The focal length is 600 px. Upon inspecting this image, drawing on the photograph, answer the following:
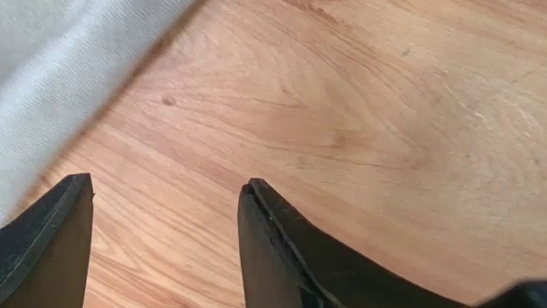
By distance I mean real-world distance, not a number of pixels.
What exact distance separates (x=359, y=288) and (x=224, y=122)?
0.526ft

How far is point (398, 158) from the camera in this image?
0.23 metres

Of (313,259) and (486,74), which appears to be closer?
(313,259)

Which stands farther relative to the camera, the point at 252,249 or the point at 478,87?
the point at 478,87

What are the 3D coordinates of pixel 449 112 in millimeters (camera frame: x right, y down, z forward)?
(60, -15, 225)

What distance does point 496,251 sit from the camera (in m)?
0.23

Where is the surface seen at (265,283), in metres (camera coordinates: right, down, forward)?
(-0.002, 0.022, 0.105)

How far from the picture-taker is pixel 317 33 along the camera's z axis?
8.88 inches

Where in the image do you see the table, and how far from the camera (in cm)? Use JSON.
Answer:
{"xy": [486, 68], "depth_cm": 22.0}

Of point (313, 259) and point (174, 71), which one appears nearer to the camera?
point (313, 259)

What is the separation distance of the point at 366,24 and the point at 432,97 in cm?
3.5

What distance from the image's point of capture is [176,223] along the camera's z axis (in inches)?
9.83

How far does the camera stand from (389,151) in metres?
0.23

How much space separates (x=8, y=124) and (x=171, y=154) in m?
0.07

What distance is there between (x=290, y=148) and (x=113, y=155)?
7.4cm

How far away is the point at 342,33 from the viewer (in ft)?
0.74

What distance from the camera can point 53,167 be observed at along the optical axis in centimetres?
25.3

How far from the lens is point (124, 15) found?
0.23 m
